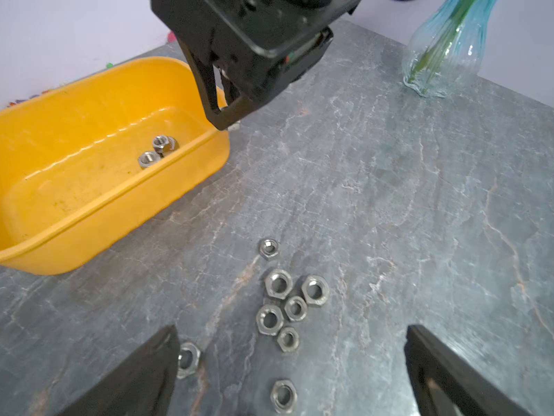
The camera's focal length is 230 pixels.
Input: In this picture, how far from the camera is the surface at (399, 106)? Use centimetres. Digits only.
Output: 36.1
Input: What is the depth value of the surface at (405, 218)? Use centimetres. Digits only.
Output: 25.8
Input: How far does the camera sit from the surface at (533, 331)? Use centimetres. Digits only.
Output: 19.9
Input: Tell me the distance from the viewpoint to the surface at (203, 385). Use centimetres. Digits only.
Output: 18.4
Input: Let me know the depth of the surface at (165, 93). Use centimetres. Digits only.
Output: 32.2
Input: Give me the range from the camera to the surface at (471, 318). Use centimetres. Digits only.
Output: 20.5
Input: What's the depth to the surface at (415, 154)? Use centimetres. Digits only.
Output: 30.9
